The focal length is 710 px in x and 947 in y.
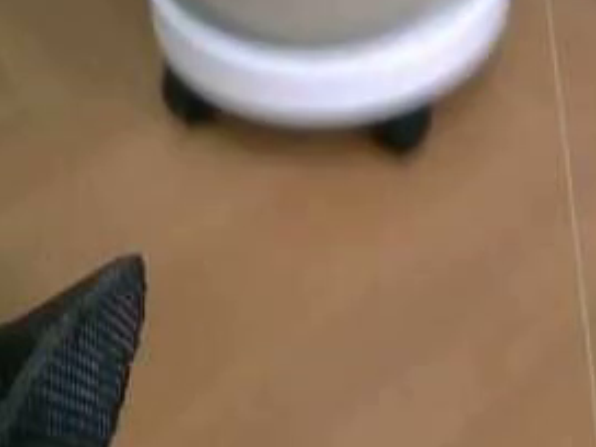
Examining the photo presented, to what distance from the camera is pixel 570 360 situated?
561mm

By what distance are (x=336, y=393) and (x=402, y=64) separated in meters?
0.251

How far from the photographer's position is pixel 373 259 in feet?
2.160

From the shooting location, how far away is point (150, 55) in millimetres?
918

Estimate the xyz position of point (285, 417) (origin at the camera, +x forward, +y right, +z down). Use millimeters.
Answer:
(565, -7, 117)

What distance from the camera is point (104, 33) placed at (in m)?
0.959

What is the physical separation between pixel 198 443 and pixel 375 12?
33.3cm

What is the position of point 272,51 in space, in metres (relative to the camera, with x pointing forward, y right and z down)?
(0.690, -0.021, -0.123)

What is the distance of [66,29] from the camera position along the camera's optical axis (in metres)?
0.979

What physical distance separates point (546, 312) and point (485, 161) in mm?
169

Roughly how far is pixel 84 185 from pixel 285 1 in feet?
0.897

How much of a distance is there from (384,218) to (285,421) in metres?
0.200

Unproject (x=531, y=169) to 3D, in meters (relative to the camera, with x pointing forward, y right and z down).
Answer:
(0.709, 0.242, -0.041)

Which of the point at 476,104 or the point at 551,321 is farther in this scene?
the point at 476,104

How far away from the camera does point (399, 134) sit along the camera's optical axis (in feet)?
2.381

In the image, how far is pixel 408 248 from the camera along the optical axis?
661 millimetres

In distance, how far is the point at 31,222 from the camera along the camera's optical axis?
74.8 cm

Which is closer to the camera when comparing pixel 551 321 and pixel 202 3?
pixel 551 321

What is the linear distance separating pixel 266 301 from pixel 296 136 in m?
0.188

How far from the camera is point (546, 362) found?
0.564m
